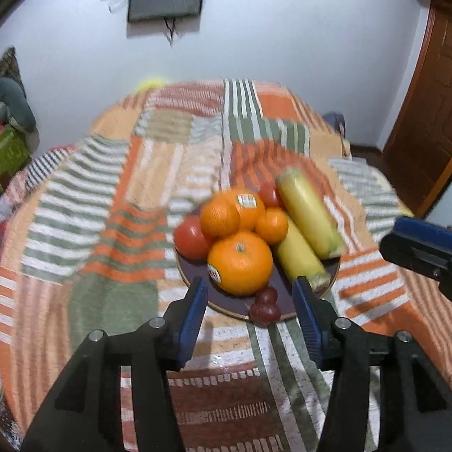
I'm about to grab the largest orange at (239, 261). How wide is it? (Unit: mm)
roughly 61 millimeters
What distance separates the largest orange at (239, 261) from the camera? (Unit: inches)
7.4 inches from the camera.
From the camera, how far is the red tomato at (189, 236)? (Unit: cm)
The camera is 20.5 centimeters from the red tomato at (189, 236).
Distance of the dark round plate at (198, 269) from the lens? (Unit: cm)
Roughly 21.4 centimeters.
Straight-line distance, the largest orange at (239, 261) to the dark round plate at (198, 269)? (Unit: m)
About 0.054 meters, straight-line.
